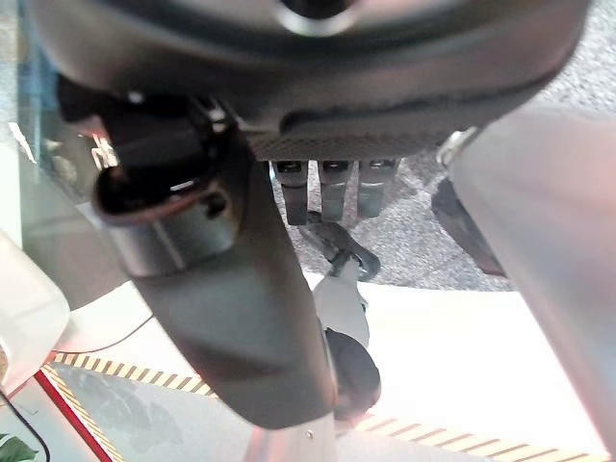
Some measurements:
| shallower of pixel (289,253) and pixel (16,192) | pixel (289,253) |
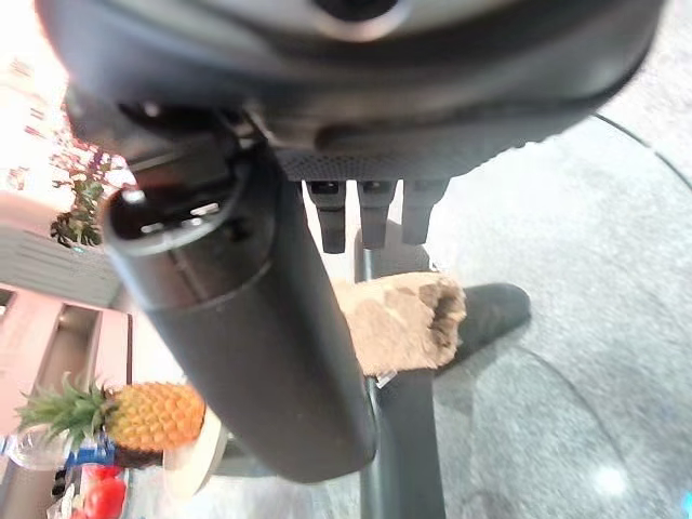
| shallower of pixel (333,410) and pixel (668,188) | pixel (333,410) |
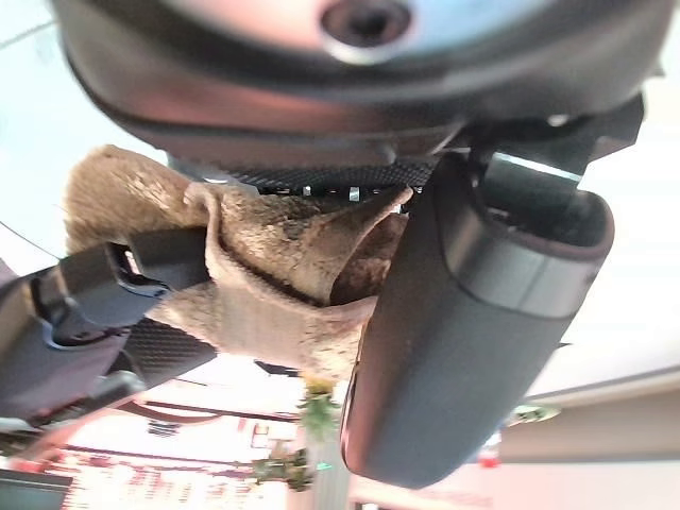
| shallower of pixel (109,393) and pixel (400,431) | pixel (400,431) |
